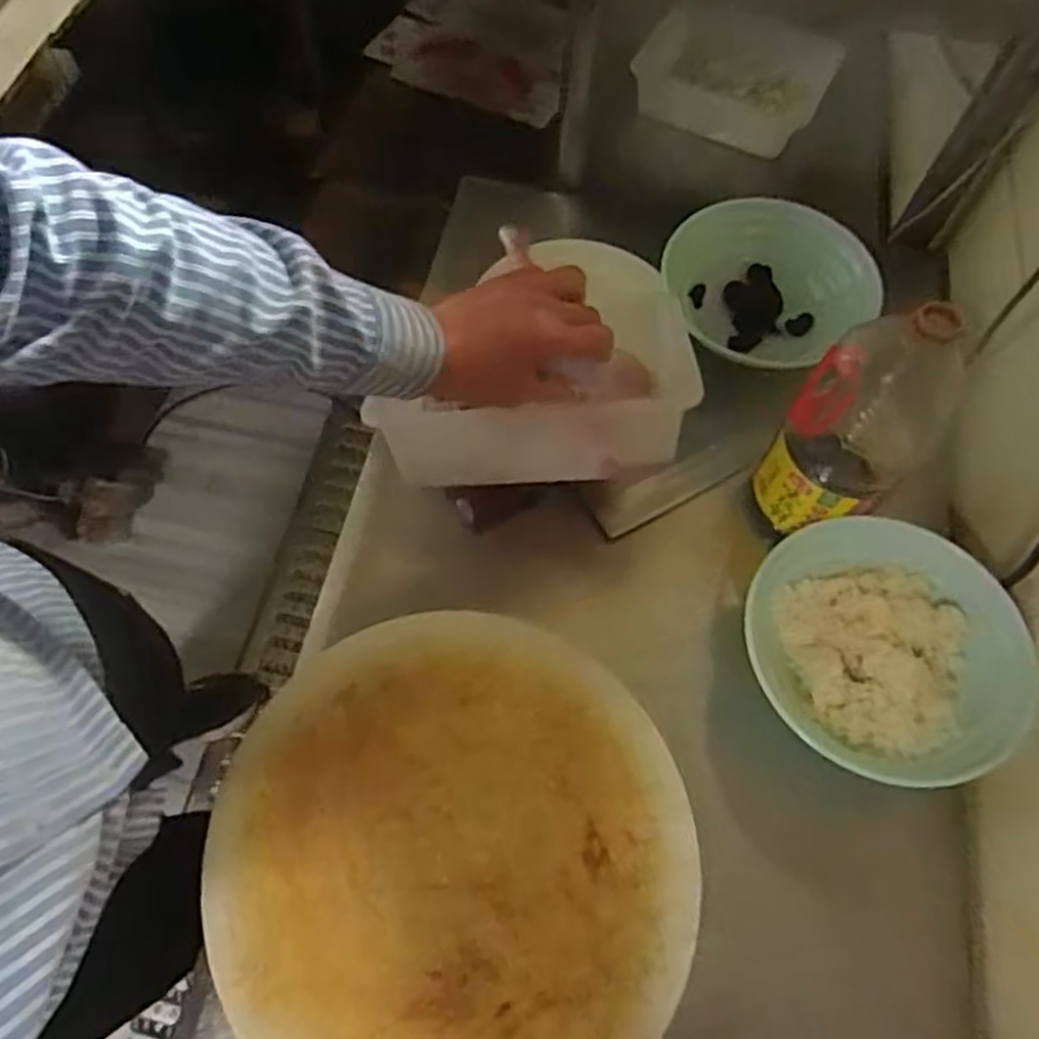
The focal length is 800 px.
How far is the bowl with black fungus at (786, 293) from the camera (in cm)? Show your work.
Edge pixels: (664, 281), (883, 281)
True size: about 24.3 cm
Size in the image = 883 - 664 = 219 px
Distance from the camera = focal length * true size / size in the image = 800 * 24.3 / 219 = 88.8 cm
